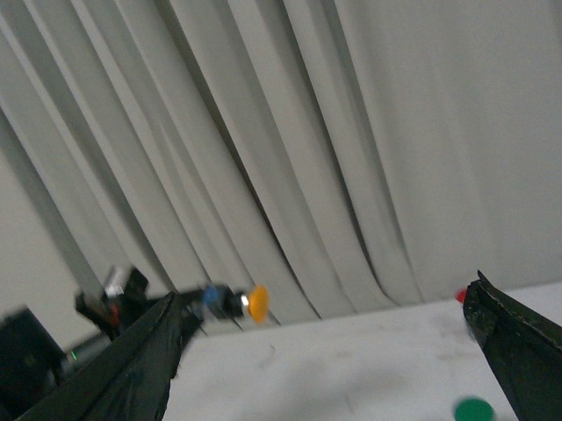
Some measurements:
The actual distance between the spot at (88, 170) and the spot at (462, 59) is close to 79.5 centimeters.
Measured point to point, the spot at (172, 144) and the spot at (457, 178) are 52.9 centimeters apart.
Of the spot at (457, 178) and the spot at (88, 170), the one in front from the camera's view is the spot at (457, 178).
Taking depth into account, the spot at (222, 230) and the spot at (272, 28) are 40.6 centimeters apart.
The z-distance from the camera to the spot at (172, 144) is 70.8 centimeters.
Comparing the spot at (272, 28) and the spot at (222, 230), the smaller distance from the camera belongs to the spot at (272, 28).
Of the spot at (462, 59) and the spot at (148, 174), the camera is closer to the spot at (462, 59).
